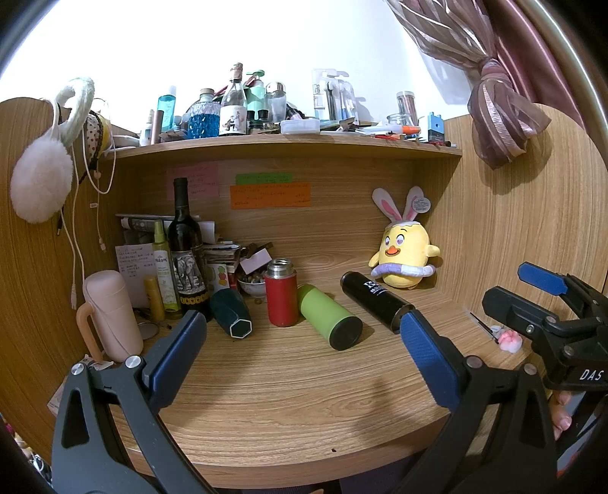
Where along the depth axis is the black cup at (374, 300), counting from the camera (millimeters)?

Estimated at 438 millimeters.

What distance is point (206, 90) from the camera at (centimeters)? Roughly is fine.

About 35 centimeters from the camera.

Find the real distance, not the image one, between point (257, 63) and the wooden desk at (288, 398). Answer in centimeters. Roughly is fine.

That's roughly 77 centimeters.

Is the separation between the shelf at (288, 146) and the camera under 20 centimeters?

No.

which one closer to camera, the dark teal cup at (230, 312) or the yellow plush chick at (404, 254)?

That would be the dark teal cup.

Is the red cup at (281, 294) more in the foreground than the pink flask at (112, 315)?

No.

